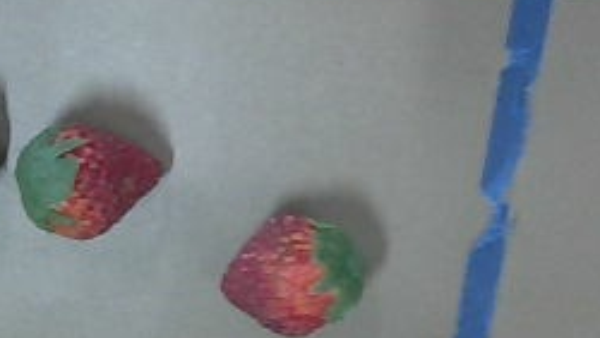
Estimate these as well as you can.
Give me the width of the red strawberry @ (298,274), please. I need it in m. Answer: Best guess: 0.031 m.
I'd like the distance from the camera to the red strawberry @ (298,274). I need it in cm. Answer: Somewhere near 28.3 cm.
